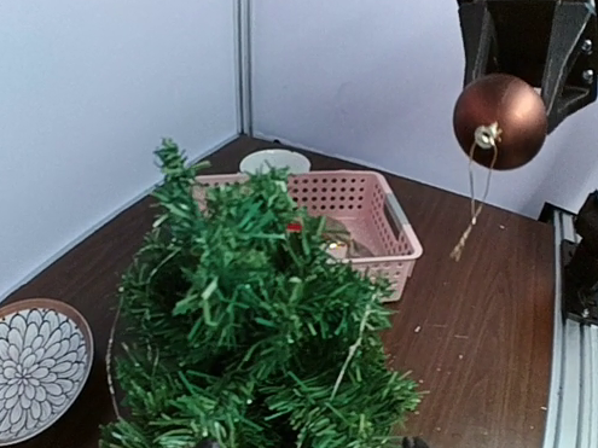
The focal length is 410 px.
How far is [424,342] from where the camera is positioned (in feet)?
1.494

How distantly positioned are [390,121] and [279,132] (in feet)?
0.911

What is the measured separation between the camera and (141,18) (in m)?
0.615

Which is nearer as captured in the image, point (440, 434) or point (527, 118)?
point (527, 118)

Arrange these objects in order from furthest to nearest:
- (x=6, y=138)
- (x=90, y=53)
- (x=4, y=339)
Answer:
1. (x=90, y=53)
2. (x=6, y=138)
3. (x=4, y=339)

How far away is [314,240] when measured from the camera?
215mm

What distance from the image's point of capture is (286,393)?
0.182 metres

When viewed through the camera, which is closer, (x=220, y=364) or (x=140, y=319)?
(x=220, y=364)

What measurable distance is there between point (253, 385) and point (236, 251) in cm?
6.4

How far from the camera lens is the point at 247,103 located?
3.096 feet

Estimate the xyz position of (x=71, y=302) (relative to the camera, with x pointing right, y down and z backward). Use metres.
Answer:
(-0.313, 0.104, -0.492)

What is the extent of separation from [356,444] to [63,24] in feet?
2.098

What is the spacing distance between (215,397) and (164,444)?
3.3 cm

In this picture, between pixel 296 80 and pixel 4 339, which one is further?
pixel 296 80

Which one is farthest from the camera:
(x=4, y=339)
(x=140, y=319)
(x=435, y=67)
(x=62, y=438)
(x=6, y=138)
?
(x=435, y=67)

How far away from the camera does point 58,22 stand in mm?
482

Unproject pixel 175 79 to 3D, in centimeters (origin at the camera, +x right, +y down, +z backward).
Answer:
(-24.0, -28.4, -73.8)

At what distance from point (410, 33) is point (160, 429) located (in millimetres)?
748

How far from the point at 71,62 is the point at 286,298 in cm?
57.4

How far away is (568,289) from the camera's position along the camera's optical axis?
1.689 feet

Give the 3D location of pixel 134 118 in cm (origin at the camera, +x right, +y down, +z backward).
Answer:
(-29.6, -19.2, -68.0)

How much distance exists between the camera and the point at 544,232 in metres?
0.651

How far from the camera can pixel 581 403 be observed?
36.6cm
